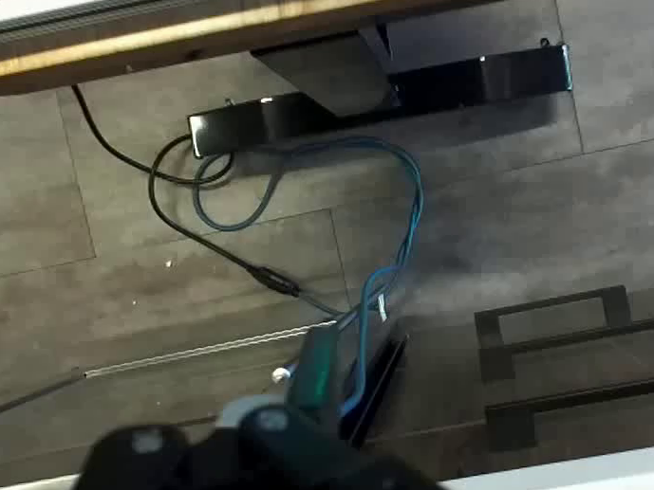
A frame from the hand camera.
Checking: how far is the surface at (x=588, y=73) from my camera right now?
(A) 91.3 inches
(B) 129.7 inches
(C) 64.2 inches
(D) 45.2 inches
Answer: D
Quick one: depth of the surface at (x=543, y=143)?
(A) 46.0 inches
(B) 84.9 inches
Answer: A
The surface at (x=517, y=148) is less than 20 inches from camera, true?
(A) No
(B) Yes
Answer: A
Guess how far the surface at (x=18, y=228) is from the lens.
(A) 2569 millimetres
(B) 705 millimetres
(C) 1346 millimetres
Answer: C
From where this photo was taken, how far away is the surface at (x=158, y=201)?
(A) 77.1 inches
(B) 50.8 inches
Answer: B
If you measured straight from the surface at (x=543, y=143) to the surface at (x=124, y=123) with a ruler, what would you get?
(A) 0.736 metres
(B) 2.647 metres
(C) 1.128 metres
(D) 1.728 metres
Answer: A
